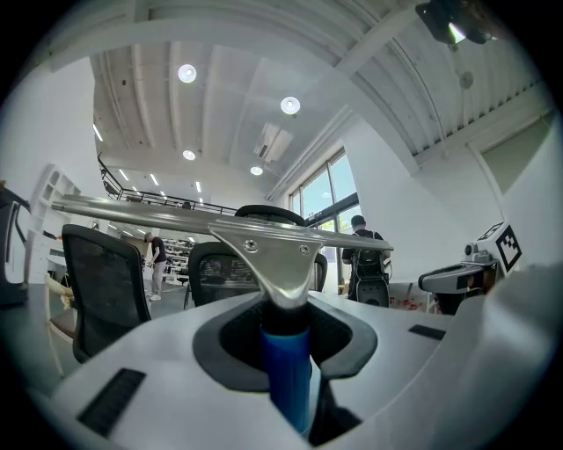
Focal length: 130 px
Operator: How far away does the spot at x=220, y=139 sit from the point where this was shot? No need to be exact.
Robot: 4.6 m.
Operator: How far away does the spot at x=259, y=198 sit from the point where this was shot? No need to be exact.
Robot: 6.3 m.
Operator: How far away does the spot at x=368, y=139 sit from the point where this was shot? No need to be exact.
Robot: 2.4 m.
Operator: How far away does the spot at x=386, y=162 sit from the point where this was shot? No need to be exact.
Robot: 2.1 m.
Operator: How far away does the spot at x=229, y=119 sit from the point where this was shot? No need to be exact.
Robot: 3.9 m.
